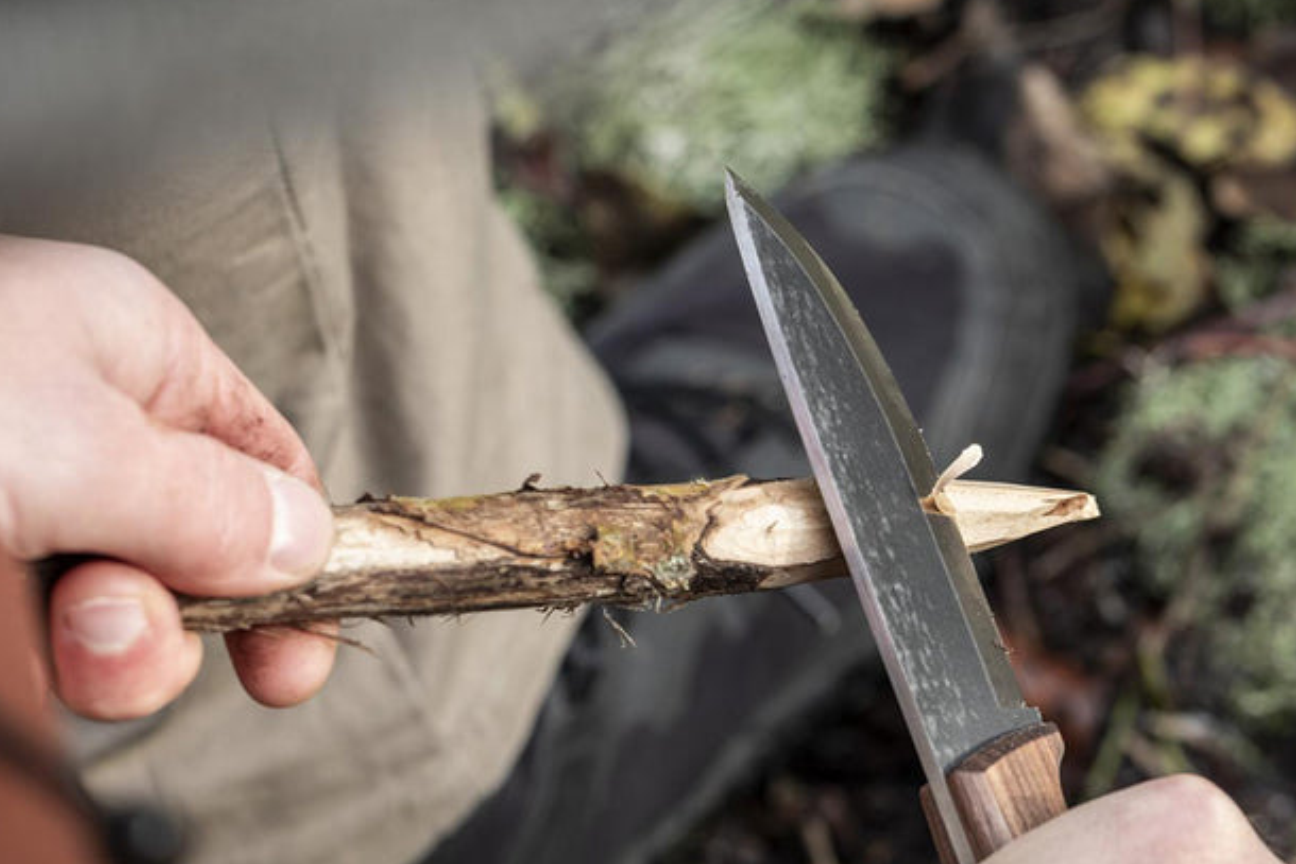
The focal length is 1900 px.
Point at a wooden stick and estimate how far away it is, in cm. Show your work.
Location: (602, 546)
Opposite edges: (181, 603), (1093, 502)
Size in the image = √((1093 - 181)² + (603 - 502)²) = 918 px
Physical size ≈ 16.2 cm
Distance from the camera = focal length · physical size / size in the image = 1900 · 16.2 / 918 = 33.5 cm
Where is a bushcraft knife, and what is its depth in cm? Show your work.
Location: (899, 555)
Opposite edges: (734, 179), (1014, 835)
Size in the image = √((1014 - 734)² + (835 - 179)²) = 713 px
Physical size ≈ 12.4 cm
Distance from the camera = focal length · physical size / size in the image = 1900 · 12.4 / 713 = 33.0 cm
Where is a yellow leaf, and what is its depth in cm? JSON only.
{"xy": [1199, 111], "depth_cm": 57.9}
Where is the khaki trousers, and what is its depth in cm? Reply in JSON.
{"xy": [381, 415], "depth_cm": 41.0}
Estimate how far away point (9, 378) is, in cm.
29.2
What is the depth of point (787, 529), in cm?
34.2
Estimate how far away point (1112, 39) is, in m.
0.603
